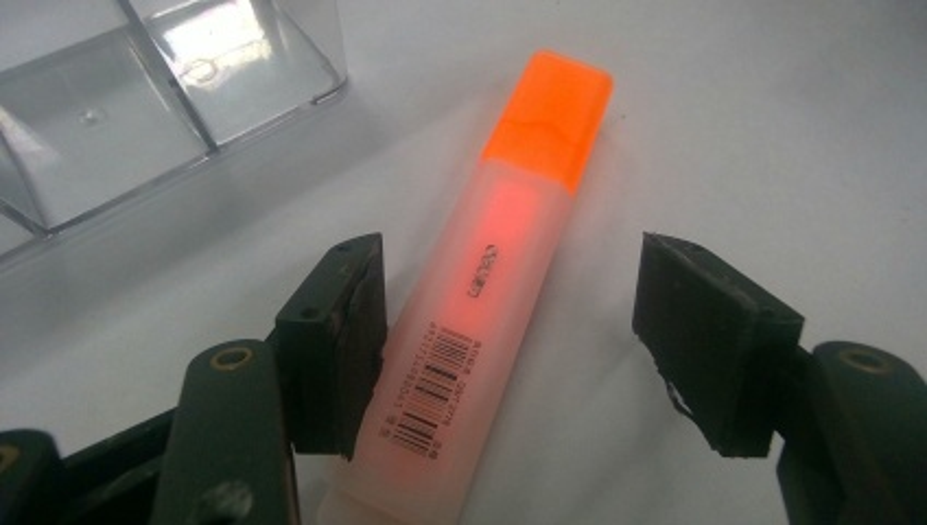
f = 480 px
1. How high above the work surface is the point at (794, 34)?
0 millimetres
